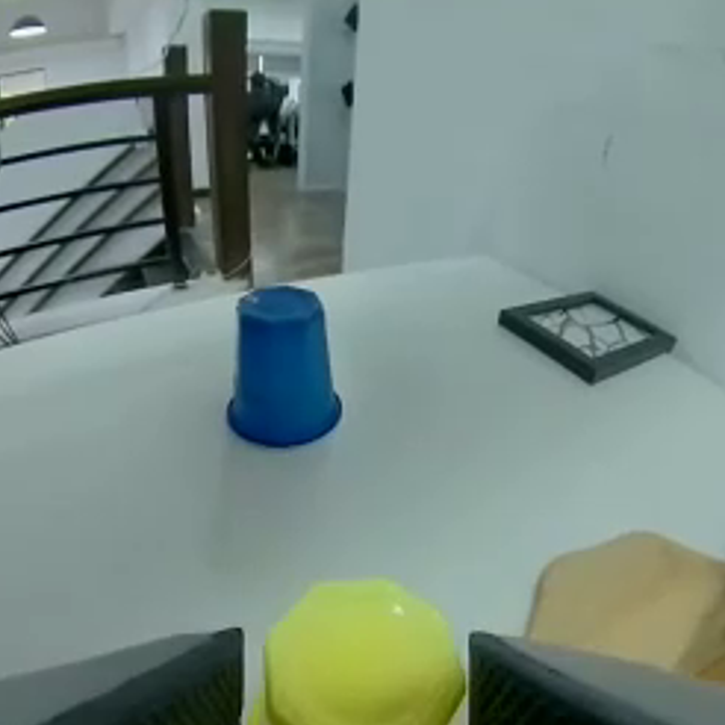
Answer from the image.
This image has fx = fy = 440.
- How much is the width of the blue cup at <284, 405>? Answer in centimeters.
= 5
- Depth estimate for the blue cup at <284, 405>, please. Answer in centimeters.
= 25
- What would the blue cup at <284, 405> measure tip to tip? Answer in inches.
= 4
